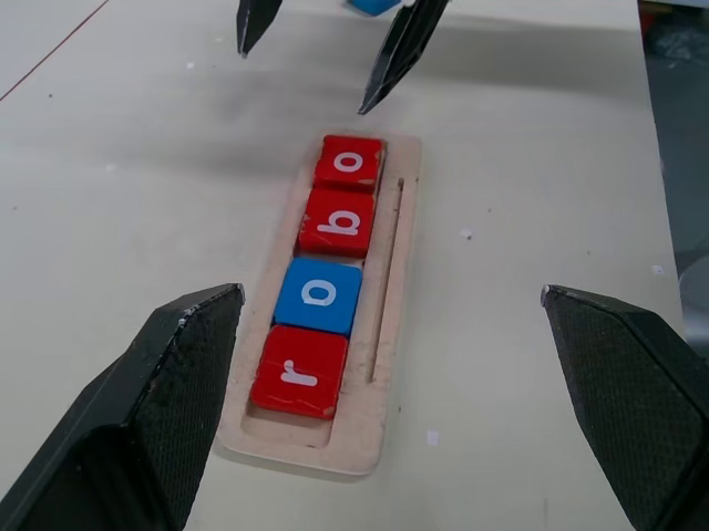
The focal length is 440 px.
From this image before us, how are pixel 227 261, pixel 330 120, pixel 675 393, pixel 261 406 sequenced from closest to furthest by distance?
pixel 675 393
pixel 261 406
pixel 227 261
pixel 330 120

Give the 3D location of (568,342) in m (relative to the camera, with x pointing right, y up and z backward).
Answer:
(0.045, -0.016, -0.091)

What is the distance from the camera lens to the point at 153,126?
0.237m

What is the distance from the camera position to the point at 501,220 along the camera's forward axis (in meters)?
0.207

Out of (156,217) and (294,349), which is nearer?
(294,349)

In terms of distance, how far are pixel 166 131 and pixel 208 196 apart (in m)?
0.057

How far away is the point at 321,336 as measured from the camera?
168mm

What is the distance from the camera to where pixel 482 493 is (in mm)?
146

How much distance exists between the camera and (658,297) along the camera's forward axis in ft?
0.616

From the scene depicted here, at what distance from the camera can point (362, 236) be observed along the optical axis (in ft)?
0.638

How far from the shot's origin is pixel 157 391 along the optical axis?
0.063 m

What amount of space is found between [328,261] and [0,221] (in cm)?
15.4

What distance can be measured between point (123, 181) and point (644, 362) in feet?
0.738

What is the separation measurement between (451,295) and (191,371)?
0.434 feet

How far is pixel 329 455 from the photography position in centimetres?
15.1

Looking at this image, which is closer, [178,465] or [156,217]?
[178,465]

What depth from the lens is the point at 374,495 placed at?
14.5 cm

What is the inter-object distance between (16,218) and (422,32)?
208 mm

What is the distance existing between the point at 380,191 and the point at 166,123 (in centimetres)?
12.6

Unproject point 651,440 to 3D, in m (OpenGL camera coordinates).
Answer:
(0.046, -0.027, -0.066)

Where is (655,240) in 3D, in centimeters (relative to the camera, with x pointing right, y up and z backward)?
(14.2, 1.3, -20.4)

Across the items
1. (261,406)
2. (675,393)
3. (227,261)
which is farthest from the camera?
(227,261)

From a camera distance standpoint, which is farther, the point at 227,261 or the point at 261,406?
the point at 227,261
